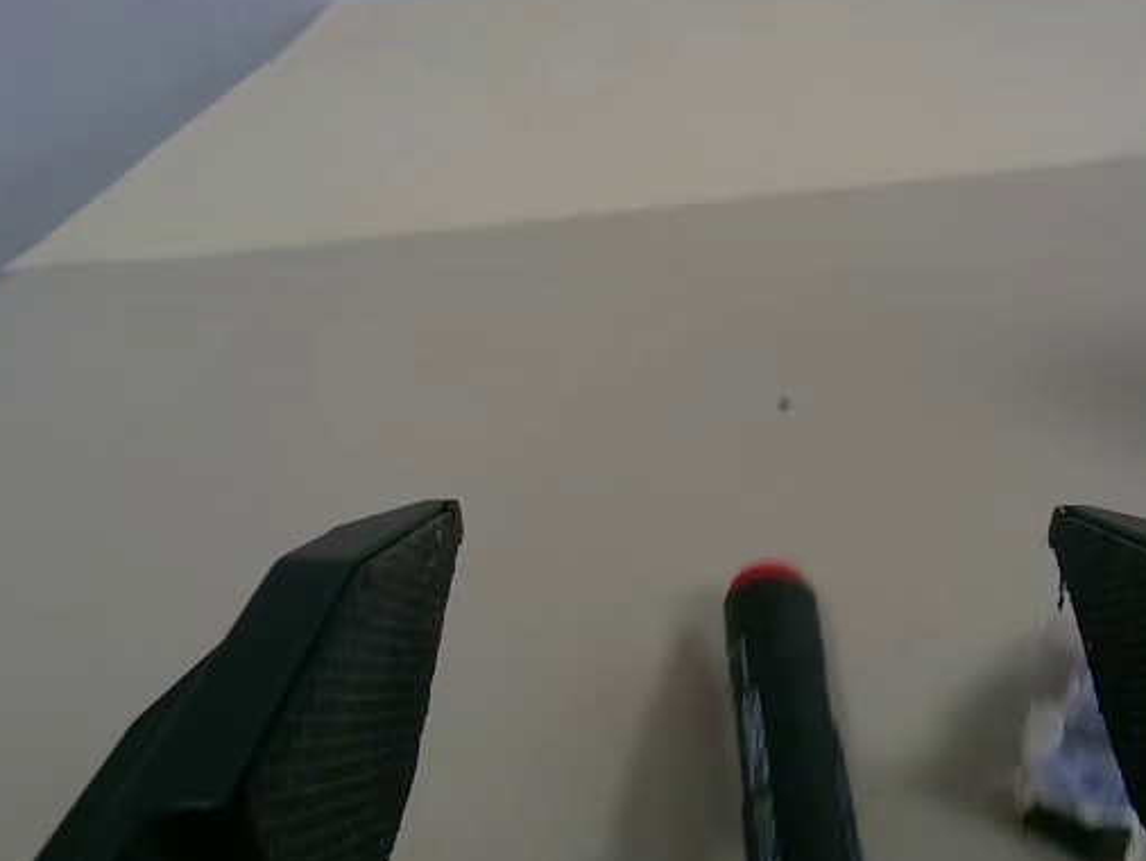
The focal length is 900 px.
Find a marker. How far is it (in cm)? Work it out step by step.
Pixel: (791, 798)
Endpoints: (743, 792), (848, 779)
Size in the image = sqrt((848 - 743)^2 + (792 - 779)^2) = 106 px
Real size ≈ 1.7 cm
Depth = focal length * real size / size in the image = 900 * 1.7 / 106 = 14.4 cm
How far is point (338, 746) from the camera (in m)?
0.069
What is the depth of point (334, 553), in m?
0.078
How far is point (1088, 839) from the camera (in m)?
0.135
